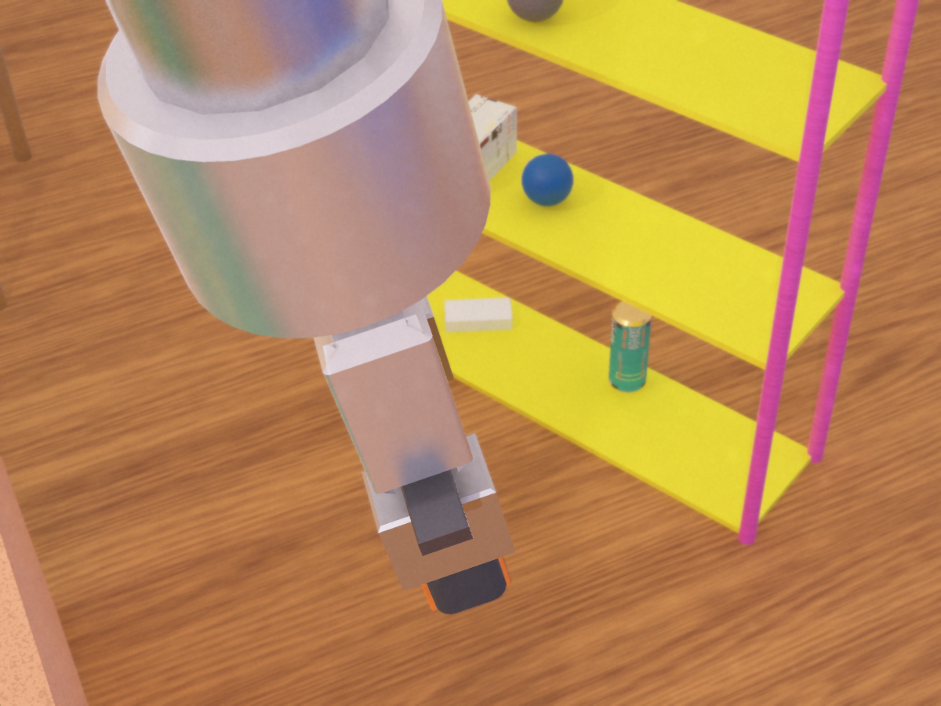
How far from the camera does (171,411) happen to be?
2.081 meters

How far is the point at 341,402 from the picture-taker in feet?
1.086

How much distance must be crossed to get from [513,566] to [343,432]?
1.076 ft

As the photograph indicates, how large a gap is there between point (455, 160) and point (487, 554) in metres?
0.115

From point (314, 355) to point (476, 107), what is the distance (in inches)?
17.88

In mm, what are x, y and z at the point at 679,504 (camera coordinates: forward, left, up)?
(1938, -273, -198)

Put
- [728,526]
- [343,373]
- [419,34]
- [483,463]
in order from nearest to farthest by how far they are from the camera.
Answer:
[419,34]
[343,373]
[483,463]
[728,526]

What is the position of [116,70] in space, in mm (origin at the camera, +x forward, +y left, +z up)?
(307, 73, 58)

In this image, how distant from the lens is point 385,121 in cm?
29.0

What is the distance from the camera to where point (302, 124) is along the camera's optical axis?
0.283m

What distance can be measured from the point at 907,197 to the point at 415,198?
2.213 metres

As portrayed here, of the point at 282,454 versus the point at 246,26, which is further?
the point at 282,454

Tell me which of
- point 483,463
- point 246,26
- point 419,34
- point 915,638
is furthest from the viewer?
point 915,638

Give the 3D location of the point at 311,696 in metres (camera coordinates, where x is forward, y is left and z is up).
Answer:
(1.740, 0.186, -0.403)

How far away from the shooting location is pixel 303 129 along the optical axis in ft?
0.929

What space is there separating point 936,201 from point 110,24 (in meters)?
1.545

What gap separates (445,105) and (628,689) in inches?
59.50

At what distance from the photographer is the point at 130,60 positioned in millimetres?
308

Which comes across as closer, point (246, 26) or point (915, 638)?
point (246, 26)

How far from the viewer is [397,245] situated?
0.310m

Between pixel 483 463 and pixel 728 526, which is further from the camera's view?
pixel 728 526

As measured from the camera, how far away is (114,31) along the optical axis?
2.804 m

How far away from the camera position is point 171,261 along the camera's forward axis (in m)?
2.316
